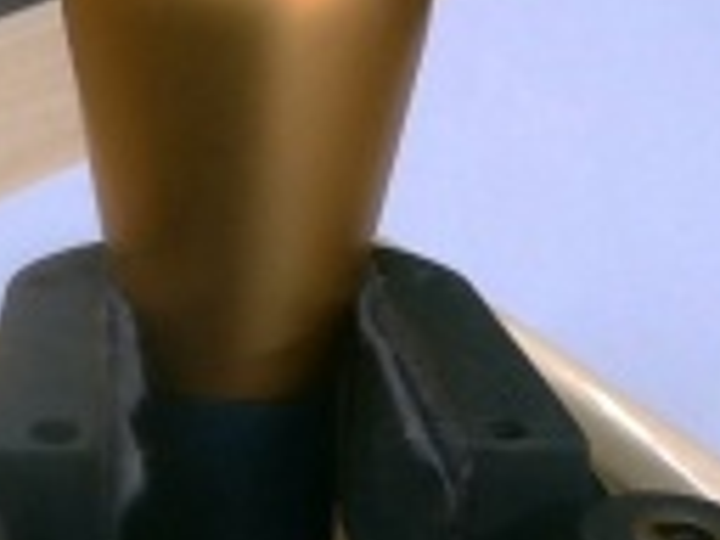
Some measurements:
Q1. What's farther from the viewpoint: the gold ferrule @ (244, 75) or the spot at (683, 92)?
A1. the spot at (683, 92)

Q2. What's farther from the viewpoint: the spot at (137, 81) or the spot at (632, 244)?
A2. the spot at (632, 244)

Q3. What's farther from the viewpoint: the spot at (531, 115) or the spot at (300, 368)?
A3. the spot at (531, 115)

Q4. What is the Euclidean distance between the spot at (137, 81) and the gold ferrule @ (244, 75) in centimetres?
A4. 0.7 cm

